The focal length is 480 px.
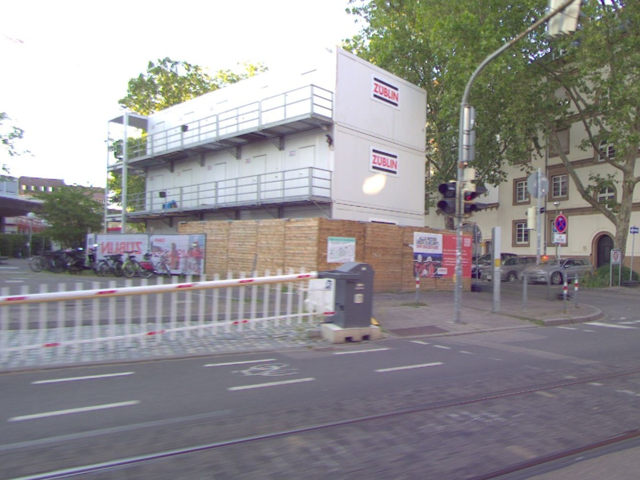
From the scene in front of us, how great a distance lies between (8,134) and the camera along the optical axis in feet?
111

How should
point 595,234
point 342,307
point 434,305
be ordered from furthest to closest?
point 595,234 > point 434,305 > point 342,307

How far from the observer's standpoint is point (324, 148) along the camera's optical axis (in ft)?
59.3

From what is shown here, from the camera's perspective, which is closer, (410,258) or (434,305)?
(434,305)

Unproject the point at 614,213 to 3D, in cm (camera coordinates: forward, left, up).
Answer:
(2438, -1583, 139)

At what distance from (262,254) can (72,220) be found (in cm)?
2458

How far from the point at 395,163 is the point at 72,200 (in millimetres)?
24739

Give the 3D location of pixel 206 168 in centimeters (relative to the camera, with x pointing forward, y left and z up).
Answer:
(2404, 543, 333)

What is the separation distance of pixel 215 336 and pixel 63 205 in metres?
29.6

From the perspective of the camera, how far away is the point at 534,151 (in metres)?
35.0

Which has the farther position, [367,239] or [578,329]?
[367,239]

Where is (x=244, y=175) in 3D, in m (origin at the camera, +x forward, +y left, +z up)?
(21.82, 3.29, 2.75)

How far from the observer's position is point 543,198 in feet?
112

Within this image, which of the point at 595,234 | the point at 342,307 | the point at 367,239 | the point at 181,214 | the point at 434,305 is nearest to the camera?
the point at 342,307

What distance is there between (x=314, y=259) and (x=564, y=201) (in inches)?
948

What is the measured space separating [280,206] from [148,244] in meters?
7.57

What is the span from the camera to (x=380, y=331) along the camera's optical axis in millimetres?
9650

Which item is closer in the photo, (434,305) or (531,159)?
(434,305)

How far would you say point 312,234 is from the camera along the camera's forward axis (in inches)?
633

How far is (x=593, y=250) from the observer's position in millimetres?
30442

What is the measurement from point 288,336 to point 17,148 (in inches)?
1338

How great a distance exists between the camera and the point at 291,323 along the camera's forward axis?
33.8ft

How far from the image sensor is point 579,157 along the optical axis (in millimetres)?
31302
